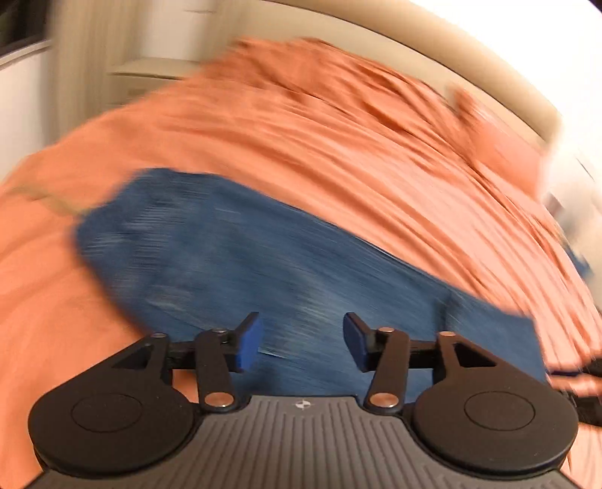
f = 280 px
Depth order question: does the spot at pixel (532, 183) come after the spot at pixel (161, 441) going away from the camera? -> yes
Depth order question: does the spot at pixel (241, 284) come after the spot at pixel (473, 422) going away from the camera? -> yes
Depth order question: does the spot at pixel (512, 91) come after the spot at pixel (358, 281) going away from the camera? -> yes
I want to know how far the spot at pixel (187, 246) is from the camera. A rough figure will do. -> 27 cm
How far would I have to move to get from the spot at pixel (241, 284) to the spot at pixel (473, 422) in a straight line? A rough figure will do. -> 23 cm
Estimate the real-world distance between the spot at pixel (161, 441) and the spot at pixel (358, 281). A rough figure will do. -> 27 cm
